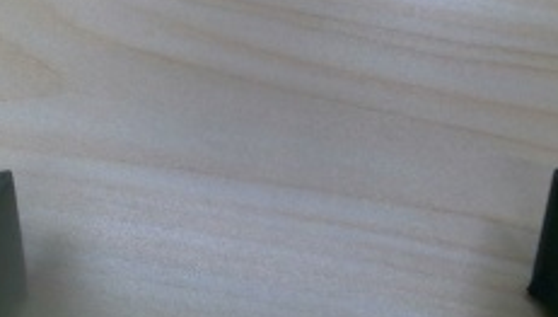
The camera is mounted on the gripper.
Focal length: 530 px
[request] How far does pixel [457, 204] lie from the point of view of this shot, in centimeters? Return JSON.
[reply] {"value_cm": 10.9}
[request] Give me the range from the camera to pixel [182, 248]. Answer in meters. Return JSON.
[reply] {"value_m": 0.100}
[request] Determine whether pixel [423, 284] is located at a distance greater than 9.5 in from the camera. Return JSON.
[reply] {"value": false}
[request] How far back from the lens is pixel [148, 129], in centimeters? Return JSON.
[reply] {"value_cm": 11.1}
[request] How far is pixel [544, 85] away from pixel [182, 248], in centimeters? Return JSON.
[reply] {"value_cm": 8.8}
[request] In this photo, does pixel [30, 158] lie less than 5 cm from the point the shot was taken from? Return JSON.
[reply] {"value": false}
